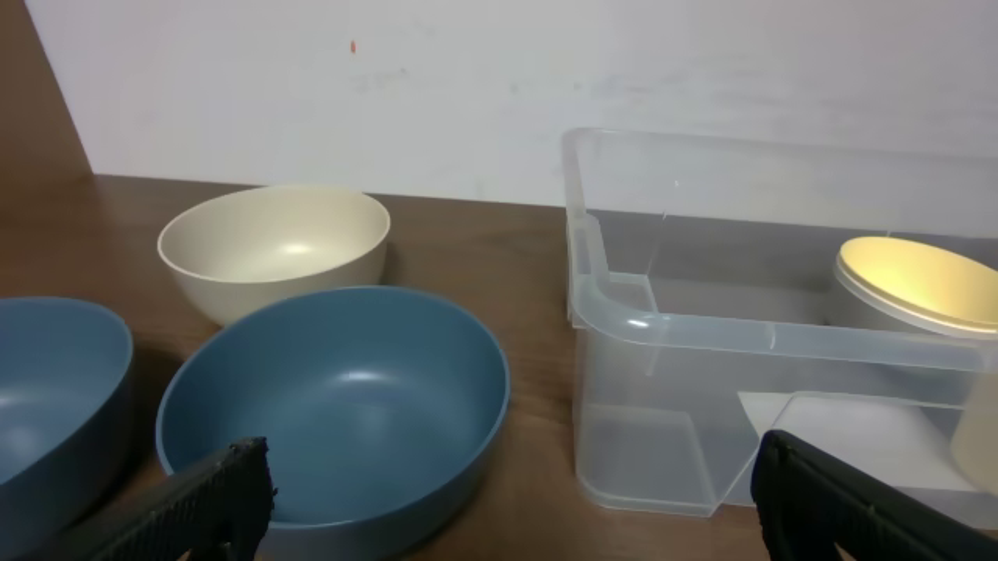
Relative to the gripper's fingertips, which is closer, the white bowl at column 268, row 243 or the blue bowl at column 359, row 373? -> blue bowl
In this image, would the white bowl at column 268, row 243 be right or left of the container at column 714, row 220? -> left
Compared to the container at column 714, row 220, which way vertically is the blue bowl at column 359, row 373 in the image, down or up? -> down
